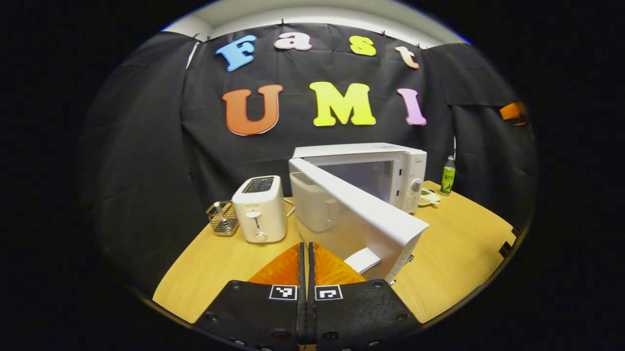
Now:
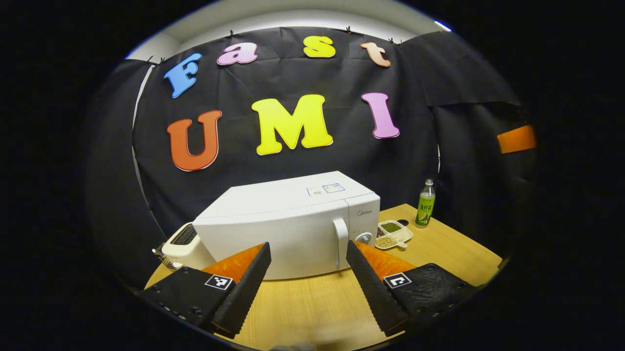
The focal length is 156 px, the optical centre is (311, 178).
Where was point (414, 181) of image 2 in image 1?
[435, 165]
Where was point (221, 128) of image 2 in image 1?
[281, 100]
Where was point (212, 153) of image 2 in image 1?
[271, 120]
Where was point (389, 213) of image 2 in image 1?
hidden
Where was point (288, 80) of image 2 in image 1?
[340, 69]
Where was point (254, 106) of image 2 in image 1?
[311, 86]
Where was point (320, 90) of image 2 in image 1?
[365, 81]
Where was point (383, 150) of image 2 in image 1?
[413, 135]
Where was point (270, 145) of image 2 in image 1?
[325, 119]
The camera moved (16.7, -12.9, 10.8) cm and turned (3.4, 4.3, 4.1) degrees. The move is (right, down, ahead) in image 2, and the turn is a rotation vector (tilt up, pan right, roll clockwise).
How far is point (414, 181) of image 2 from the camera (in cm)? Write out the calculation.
In image 1: (435, 165)
Lens distortion: too large to triangulate
Depth ≈ 75.5 cm
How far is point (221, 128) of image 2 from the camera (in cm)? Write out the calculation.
In image 1: (281, 100)
Lens distortion: too large to triangulate
Depth ≈ 56.3 cm
